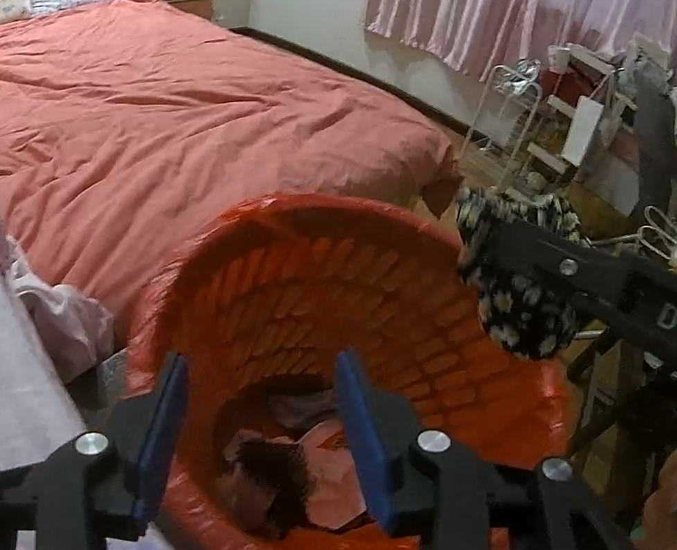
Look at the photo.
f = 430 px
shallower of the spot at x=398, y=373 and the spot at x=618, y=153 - The spot at x=398, y=373.
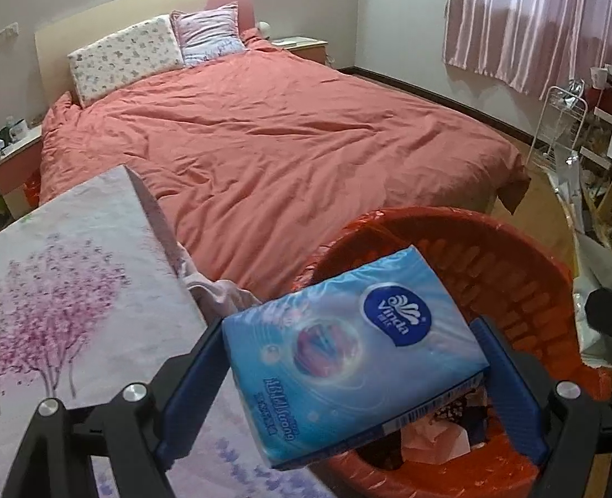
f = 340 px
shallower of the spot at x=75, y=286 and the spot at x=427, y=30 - The spot at x=75, y=286.
